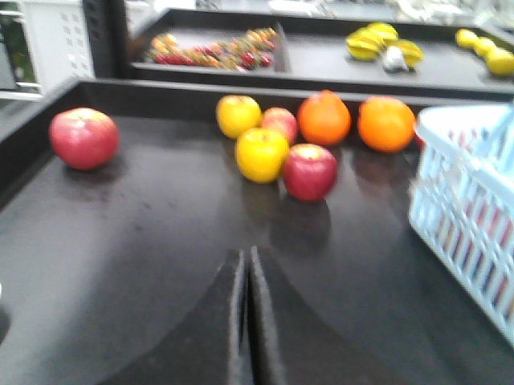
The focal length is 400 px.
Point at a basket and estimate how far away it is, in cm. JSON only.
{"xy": [461, 212], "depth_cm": 42.8}
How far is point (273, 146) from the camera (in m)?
0.594
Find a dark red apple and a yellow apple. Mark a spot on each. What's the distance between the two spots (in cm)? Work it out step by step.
Dark red apple: at (277, 119), depth ≈ 69.6 cm
Yellow apple: at (238, 112), depth ≈ 70.8 cm
Offset across the image ≈ 7.1 cm
Depth offset = 70.8 - 69.6 = 1.2 cm
Total distance = √(offset across the image² + depth offset²) = √(7.1² + 1.2²) = 7.2 cm
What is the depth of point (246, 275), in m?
0.101
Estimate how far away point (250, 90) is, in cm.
77.7
